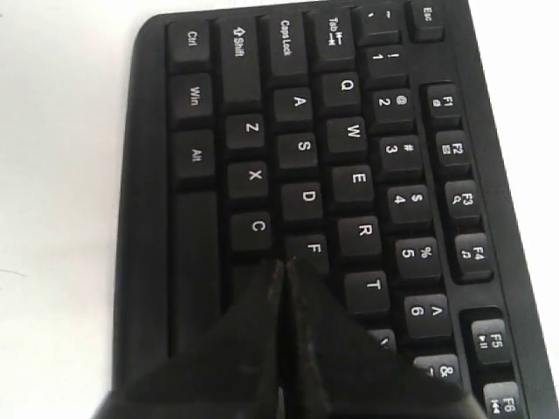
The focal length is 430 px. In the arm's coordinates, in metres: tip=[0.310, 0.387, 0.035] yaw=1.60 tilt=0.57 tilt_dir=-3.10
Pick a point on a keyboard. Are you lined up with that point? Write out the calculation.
Keyboard: pixel (320, 133)
Where the gripper would land: (282, 309)
Offset right in the image ~ 0.014 m
Offset up in the image ~ 0.063 m
Image right, in the arm's axes = (cos(yaw), sin(yaw)) = (cos(1.60), sin(1.60)) = (-0.029, 1.000)
Image up, in the arm's axes = (-sin(yaw), cos(yaw)) = (-1.000, -0.029)
Move = offset right * image right + offset up * image up = 0.014 * (-0.029, 1.000) + 0.063 * (-1.000, -0.029) = (-0.063, 0.012) m
New position = tip + move = (0.310, 0.387) + (-0.063, 0.012) = (0.247, 0.399) m
Length of the move = sqrt((-0.063)**2 + 0.012**2) = 0.064 m
Lined up (within 0.02 m)? 0.064 >= 0.02, so no
